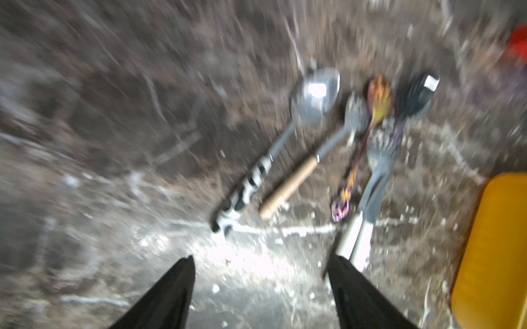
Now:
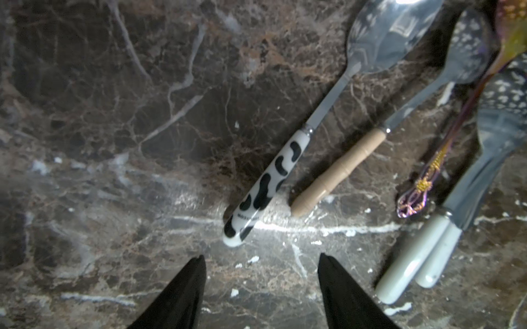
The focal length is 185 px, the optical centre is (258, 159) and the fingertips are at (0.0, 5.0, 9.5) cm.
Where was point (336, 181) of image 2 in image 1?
[289, 190]
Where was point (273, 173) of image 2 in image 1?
[247, 185]
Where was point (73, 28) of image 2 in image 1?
[120, 90]
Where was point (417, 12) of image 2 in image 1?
[329, 91]
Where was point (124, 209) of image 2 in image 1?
[133, 215]
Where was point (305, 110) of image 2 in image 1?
[267, 145]
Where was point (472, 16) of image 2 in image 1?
[358, 95]
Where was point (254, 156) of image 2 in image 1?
[234, 176]
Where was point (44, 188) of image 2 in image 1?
[71, 199]
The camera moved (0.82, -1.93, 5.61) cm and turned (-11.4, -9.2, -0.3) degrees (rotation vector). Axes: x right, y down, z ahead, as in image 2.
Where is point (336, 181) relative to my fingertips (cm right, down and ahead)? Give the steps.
Same point in image 1: (289, 190)
Lens distortion: small, but non-square pixels can throw off triangulation
Estimated depth ≈ 12.5 cm
Right of the camera = (x - centre x) × depth / focal length = (336 - 258) × 12.5 / 185 = 5.3 cm
Down from the camera = (y - centre y) × depth / focal length = (181 - 159) × 12.5 / 185 = 1.5 cm
Offset = (right, down, depth) - fingertips = (5.3, 1.5, 12.5) - (0.0, 5.0, 9.5) = (5.3, -3.5, 3.0) cm
Would closing now pinch that exact spot? no
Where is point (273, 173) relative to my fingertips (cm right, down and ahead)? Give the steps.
Same point in image 1: (247, 185)
Lens distortion: small
Corrected for the turn = (247, 185) rotated by (11.4, 9.2, 0.3) degrees = (277, 148)
Disparity in y = 148 - 173 = -25 px
Pixels from centre = 148 - 159 = -11 px
Depth = (focal length × move down - pixels from centre × move ahead) / disparity = (185 × (-1.93) - (-11) × 5.61) / (-25) = (-357.05 - (-61.71)) / (-25) = -295.34 / (-25) = 11.8 cm
Right of the camera = (x - centre x) × depth / focal length = (273 - 258) × 11.8 / 185 = 1.0 cm
Down from the camera = (y - centre y) × depth / focal length = (173 - 159) × 11.8 / 185 = 0.9 cm
Offset = (right, down, depth) - fingertips = (1.0, 0.9, 11.8) - (0.0, 5.0, 9.5) = (1.0, -4.1, 2.3) cm
Would closing now pinch that exact spot? no
